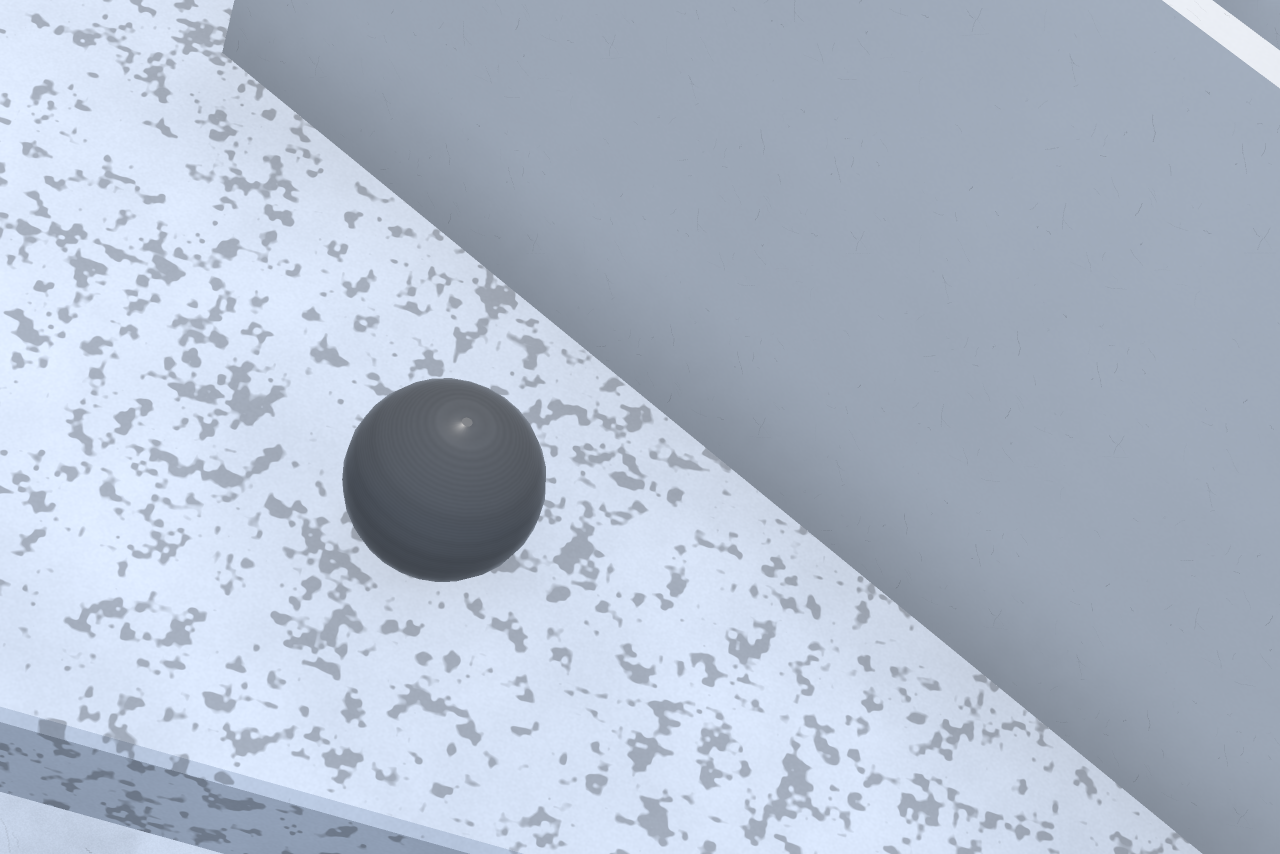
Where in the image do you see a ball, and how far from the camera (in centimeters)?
(444, 480), 55.3 centimeters

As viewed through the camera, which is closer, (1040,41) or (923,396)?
(1040,41)

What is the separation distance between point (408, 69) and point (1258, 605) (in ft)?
0.678

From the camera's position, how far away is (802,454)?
0.603 m

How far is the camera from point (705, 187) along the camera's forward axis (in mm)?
575

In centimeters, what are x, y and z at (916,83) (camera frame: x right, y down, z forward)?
(5.0, -6.2, 52.5)

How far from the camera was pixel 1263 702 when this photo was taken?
22.04 inches

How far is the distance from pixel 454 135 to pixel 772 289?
3.19 inches

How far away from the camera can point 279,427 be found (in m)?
0.594

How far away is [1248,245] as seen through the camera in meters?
0.499

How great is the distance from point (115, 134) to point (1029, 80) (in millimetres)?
215

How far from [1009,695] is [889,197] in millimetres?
119

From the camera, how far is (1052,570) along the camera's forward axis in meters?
0.576

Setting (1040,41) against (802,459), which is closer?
(1040,41)

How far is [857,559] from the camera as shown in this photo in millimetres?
611

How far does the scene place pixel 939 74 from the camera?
20.51 inches

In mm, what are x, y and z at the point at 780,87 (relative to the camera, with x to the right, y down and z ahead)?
(26, -63, 547)

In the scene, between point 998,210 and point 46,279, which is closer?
point 998,210
